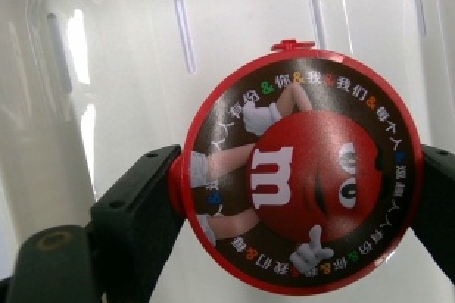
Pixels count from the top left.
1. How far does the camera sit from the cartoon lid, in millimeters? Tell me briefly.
Measured from the camera, the cartoon lid is 73 millimetres away.
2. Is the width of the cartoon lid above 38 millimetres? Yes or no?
Yes.
